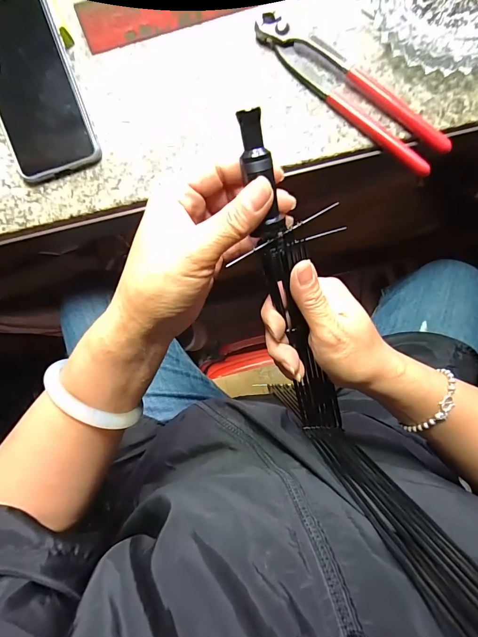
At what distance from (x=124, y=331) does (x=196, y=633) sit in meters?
0.149

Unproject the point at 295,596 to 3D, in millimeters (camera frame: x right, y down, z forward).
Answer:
(26, 127, 160)

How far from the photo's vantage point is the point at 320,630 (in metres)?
0.148

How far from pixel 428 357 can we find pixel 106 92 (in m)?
0.465

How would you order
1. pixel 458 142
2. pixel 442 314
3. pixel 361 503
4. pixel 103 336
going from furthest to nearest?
pixel 458 142, pixel 442 314, pixel 361 503, pixel 103 336

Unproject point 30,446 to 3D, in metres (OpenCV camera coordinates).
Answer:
(-0.137, 0.084, 0.231)

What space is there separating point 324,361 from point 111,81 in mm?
321

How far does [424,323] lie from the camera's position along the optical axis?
458mm

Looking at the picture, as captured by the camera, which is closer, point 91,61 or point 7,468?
point 7,468

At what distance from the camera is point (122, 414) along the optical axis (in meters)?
0.238

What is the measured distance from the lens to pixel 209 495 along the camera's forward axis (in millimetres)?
228

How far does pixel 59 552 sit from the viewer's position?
22.2 cm

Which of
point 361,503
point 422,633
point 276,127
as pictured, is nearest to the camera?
point 422,633

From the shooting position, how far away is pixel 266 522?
20.2cm

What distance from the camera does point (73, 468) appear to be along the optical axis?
234 millimetres

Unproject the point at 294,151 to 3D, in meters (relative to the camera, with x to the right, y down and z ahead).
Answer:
(0.049, -0.148, 0.312)

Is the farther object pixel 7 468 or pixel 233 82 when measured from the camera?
pixel 233 82

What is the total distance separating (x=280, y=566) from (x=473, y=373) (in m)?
0.401

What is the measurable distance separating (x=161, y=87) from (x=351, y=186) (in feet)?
2.627

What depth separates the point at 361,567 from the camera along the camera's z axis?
18.0cm

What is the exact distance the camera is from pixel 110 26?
12.66 inches

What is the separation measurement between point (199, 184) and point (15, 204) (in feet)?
0.713

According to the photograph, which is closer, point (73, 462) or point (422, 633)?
point (422, 633)
